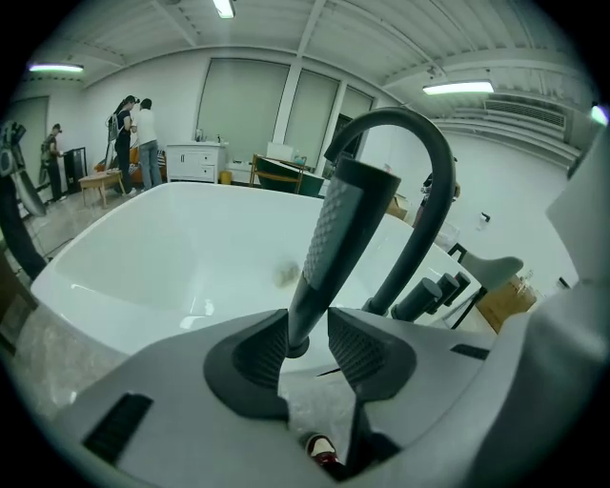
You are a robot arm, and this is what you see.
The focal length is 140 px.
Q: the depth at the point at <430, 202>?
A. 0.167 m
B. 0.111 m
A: B
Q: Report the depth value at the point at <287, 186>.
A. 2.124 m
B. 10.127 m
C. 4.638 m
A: A
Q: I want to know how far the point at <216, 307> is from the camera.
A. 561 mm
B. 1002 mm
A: A
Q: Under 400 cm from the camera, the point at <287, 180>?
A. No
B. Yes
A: B
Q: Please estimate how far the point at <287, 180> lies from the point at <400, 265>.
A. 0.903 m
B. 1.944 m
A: B
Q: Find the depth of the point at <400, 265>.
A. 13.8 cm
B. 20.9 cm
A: A
